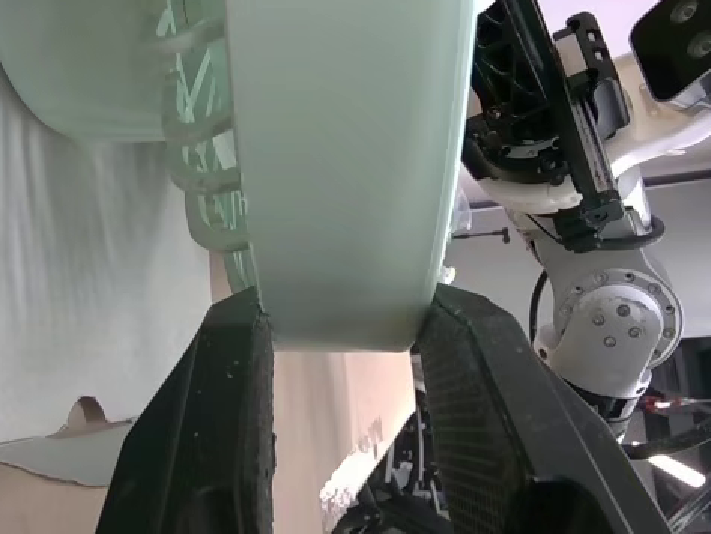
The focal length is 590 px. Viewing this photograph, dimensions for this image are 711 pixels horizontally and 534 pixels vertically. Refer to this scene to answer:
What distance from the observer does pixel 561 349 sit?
0.310m

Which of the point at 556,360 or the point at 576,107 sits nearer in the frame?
the point at 576,107

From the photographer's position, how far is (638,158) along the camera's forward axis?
0.228 metres

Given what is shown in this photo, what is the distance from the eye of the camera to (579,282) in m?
0.298

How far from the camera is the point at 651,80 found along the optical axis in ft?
0.709

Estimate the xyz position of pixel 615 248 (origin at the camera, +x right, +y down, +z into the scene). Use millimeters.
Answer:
(120, -8, 283)

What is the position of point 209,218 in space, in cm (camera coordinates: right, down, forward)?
(-2.6, -0.9, 10.3)

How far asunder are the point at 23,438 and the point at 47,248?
0.126 ft

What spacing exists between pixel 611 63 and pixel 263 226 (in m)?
0.184

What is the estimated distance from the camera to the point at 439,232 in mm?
76

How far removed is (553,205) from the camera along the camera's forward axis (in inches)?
9.42

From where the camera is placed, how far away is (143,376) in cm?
15.0

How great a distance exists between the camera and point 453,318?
0.251 ft

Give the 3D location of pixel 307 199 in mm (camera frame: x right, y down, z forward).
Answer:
(-6, -8, 72)

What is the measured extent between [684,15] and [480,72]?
0.071 meters

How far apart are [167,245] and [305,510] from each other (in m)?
0.162

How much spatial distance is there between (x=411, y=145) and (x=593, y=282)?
9.90 inches

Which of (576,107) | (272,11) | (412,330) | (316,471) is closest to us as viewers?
(272,11)

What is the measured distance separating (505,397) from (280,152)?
37 mm

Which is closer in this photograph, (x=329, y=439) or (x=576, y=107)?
(x=576, y=107)

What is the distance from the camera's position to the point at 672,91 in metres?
0.210

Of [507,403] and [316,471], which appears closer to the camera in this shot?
[507,403]

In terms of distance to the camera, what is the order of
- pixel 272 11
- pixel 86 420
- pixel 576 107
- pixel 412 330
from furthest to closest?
pixel 576 107 → pixel 86 420 → pixel 412 330 → pixel 272 11
